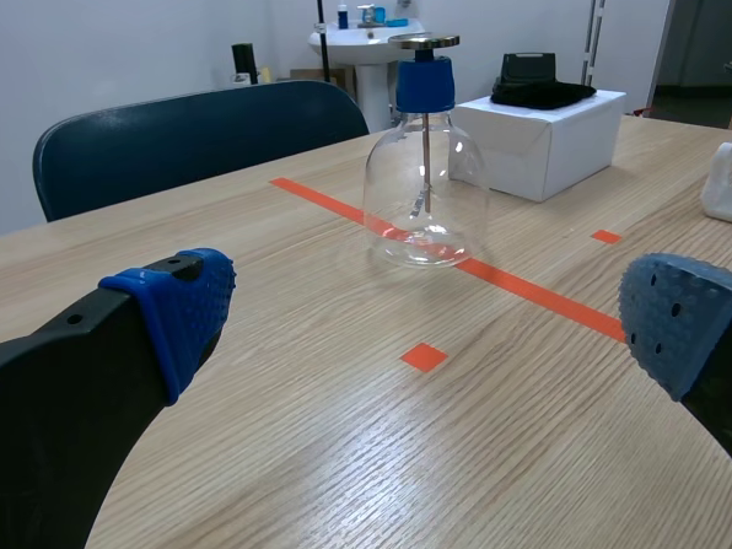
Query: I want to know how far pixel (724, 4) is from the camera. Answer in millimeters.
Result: 3401 millimeters
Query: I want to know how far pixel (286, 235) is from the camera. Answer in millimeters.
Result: 418 millimeters
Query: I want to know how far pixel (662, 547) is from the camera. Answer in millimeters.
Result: 172 millimeters
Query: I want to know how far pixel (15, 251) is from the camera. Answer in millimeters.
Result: 413 millimeters
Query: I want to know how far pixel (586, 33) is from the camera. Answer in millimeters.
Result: 2612 millimeters
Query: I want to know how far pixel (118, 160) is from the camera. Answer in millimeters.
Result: 581 millimeters
